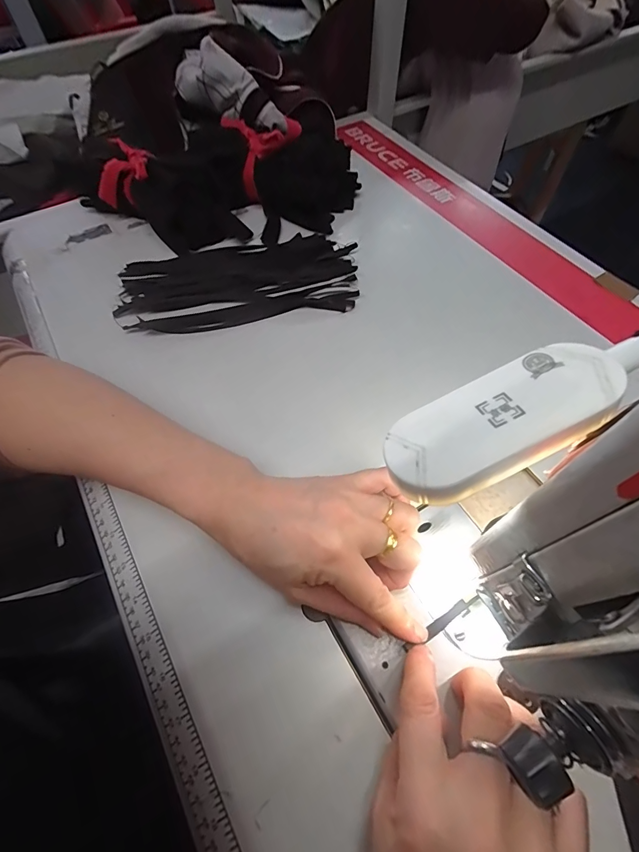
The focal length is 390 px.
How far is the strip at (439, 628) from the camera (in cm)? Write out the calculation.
Endpoints: (405, 652), (475, 596)
Real size: about 5.4 cm
Size in the image = sqrt((475 - 405)^2 + (652 - 596)^2) = 90 px
Distance = focal length * real size / size in the image = 390 * 5.4 / 90 = 23.4 cm
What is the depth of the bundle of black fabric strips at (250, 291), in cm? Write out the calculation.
Endpoints: (120, 301), (357, 269)
Real size: about 24.2 cm
Size in the image = sqrt((357 - 120)^2 + (301 - 269)^2) = 239 px
Distance = focal length * real size / size in the image = 390 * 24.2 / 239 = 39.5 cm
